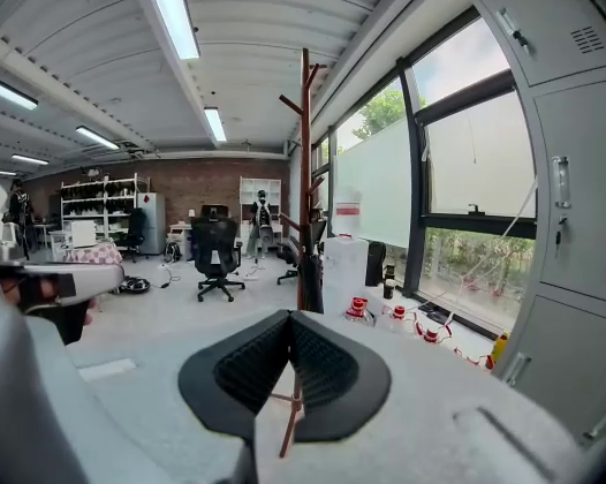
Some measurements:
The camera is separated from the umbrella seen at (313, 279) by 0.52 m.
The spot at (188, 265) sits 2.92 m from the camera.
The distance between the lens and the spot at (171, 160) is 3.44 m.
The estimated distance from the spot at (425, 241) to the umbrella seen at (313, 279) is 1.25 m.
Seen from the camera, the spot at (326, 202) lies at a depth of 3.06 m.
Between the spot at (169, 111) and the spot at (425, 241), the one that lies farther from the camera is the spot at (169, 111).
The spot at (372, 301) is at a depth of 1.44 m.
Looking through the camera, the spot at (198, 281) is about 2.33 m away.
